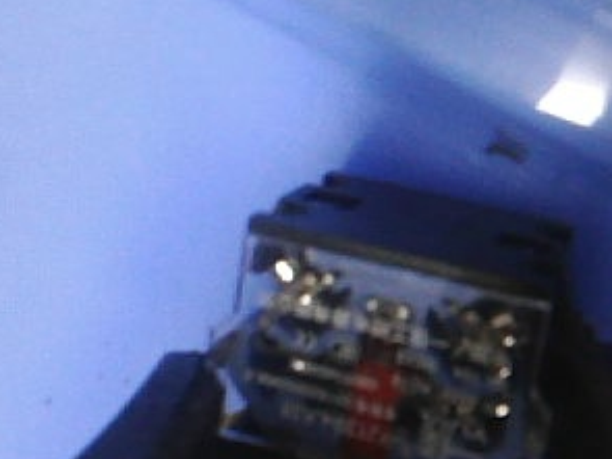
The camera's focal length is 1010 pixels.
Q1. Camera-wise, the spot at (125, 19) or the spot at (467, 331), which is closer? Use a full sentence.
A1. Comparing how far the spot at (125, 19) and the spot at (467, 331) are from the camera, the nearer is the spot at (467, 331).

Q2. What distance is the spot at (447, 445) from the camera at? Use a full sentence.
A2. Judging by eye, the spot at (447, 445) is 10.8 cm from the camera.

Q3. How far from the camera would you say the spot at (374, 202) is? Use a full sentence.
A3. Along the camera's viewing axis, the spot at (374, 202) is 12.7 cm out.

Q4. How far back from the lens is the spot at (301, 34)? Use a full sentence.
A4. From where the picture was taken, the spot at (301, 34) is about 14.2 cm away.

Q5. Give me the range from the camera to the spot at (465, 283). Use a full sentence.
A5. Looking through the camera, the spot at (465, 283) is about 10.6 cm away.

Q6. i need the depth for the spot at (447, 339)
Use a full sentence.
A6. The image puts the spot at (447, 339) at a depth of 10.7 cm.

